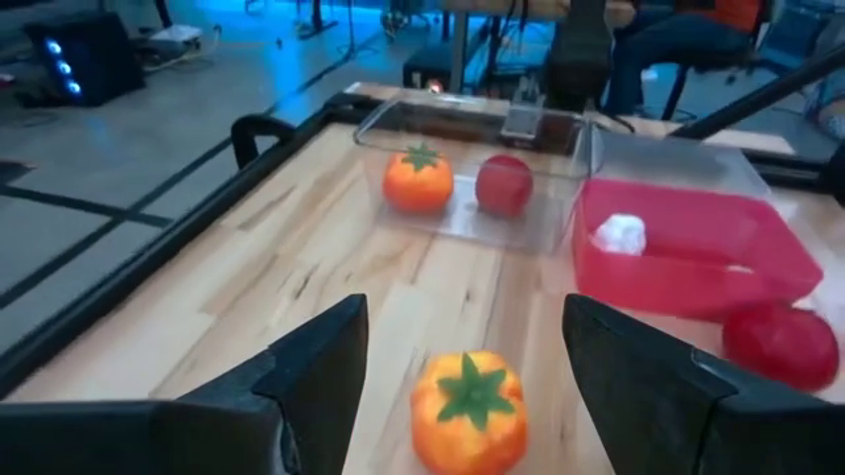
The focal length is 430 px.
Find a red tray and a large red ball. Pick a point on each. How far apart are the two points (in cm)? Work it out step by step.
Red tray: pixel (722, 244), depth ≈ 45.1 cm
Large red ball: pixel (506, 180), depth ≈ 39.8 cm
Gap across the image ≈ 24.8 cm
Depth gap = 45.1 − 39.8 = 5.3 cm
Total distance = √(gap across the image² + depth gap²) = √(24.8² + 5.3²) = 25.4 cm
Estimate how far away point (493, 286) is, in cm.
41.1
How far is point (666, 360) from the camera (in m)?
0.069
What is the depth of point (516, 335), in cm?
36.7
